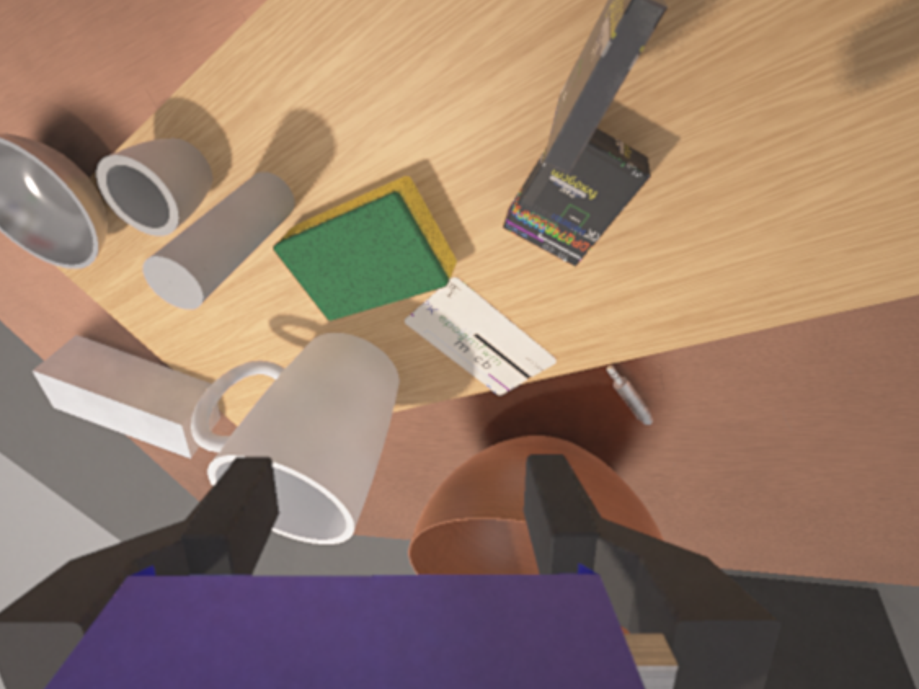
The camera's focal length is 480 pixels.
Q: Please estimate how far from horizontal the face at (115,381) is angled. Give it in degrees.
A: about 90°
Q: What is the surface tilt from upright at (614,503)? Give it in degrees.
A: about 14°
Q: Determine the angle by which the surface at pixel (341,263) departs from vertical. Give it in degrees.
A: about 90°
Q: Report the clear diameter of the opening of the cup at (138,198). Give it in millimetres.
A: about 36 mm
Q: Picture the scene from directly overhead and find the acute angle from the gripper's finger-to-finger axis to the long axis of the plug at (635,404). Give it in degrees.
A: about 51°
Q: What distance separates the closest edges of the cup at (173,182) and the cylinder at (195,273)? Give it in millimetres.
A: about 17 mm
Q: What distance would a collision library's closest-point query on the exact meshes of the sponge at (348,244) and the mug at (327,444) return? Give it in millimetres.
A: about 29 mm
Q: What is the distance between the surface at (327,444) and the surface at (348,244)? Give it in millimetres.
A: about 111 mm
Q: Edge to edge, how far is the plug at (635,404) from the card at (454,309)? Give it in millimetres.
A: about 30 mm
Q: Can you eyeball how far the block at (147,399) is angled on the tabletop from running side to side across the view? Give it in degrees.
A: about 14°
